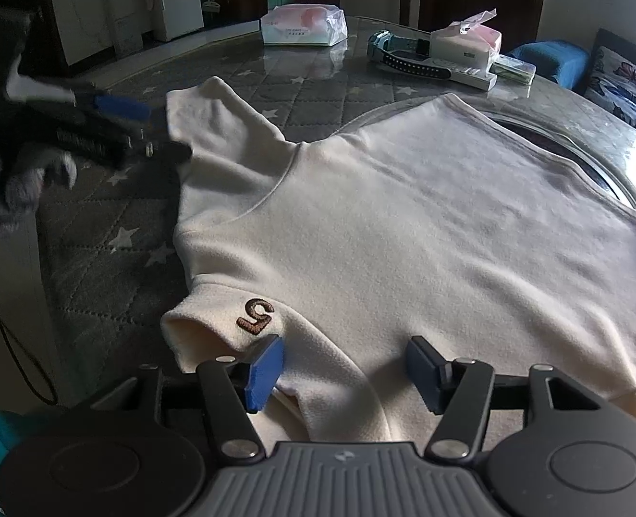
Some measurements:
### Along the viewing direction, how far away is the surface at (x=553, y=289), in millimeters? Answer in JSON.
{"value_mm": 187}

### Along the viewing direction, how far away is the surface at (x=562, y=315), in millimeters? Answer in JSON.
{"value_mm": 170}

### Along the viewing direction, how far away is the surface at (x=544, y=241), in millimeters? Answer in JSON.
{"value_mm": 214}

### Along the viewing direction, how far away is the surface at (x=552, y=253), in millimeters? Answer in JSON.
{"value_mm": 206}

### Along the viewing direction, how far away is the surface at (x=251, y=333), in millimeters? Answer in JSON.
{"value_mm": 160}

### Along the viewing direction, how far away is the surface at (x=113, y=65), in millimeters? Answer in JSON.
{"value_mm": 2953}

